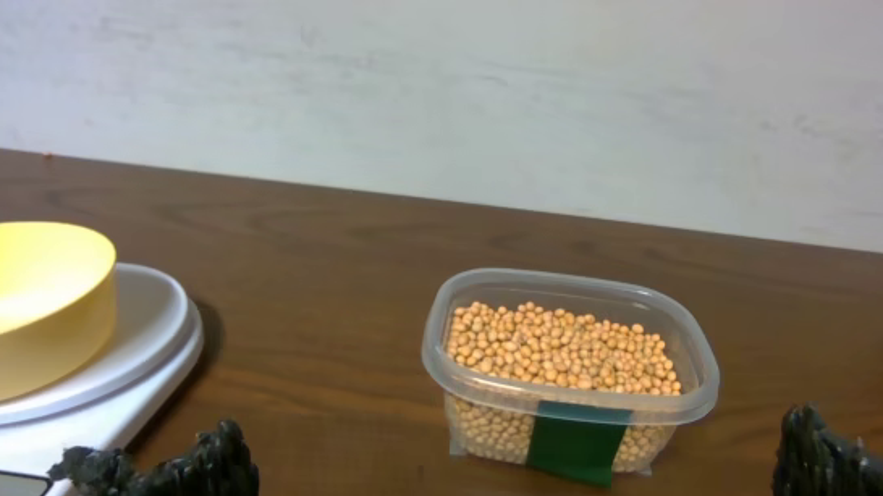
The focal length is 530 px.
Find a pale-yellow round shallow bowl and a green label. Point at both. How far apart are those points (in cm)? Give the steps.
Pale-yellow round shallow bowl: pixel (52, 259), depth ≈ 30.0 cm
Green label: pixel (574, 445), depth ≈ 27.4 cm
Difference in the image plane ≈ 31.3 cm
Depth difference = 30.0 - 27.4 = 2.6 cm
Straight-line distance = √(difference in the image plane² + depth difference²) = √(31.3² + 2.6²) = 31.4 cm
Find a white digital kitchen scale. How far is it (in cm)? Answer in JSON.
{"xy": [96, 406], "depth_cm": 26.6}
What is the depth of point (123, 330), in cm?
29.9
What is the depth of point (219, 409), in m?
0.312
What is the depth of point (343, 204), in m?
0.579
